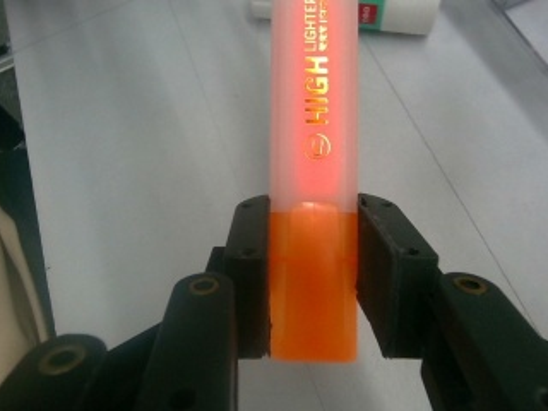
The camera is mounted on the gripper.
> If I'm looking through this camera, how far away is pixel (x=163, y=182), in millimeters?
195mm or so.
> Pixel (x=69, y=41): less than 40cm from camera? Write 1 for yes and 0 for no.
1
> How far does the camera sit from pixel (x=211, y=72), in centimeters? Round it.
That's 21cm.
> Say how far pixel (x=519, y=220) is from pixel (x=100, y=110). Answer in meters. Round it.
approx 0.22m
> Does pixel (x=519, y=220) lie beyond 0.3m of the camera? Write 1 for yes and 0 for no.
0
